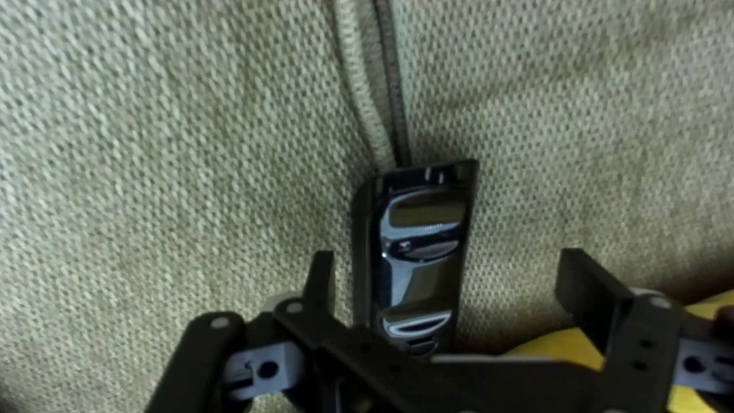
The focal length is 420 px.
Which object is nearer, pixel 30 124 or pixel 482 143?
pixel 30 124

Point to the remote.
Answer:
(421, 253)

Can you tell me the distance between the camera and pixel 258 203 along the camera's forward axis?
5.81 inches

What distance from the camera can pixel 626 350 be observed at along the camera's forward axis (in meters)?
0.090

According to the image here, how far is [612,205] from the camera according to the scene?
0.541 feet

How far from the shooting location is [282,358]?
0.114 m

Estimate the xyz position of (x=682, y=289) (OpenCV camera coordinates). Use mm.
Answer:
(141, 36, 190)

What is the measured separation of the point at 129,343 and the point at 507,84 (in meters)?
0.169

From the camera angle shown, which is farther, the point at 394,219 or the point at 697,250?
the point at 697,250

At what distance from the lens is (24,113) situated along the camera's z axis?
118mm

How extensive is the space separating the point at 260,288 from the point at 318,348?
0.259ft

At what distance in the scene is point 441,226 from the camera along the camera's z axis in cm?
14.9

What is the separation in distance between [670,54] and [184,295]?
0.624ft

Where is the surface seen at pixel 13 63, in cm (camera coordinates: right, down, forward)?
(-9.4, -3.9, 11.1)

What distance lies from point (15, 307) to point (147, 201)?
0.064 metres

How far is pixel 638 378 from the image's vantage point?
8.0cm

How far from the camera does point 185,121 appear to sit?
128 millimetres

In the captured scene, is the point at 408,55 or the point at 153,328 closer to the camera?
the point at 408,55
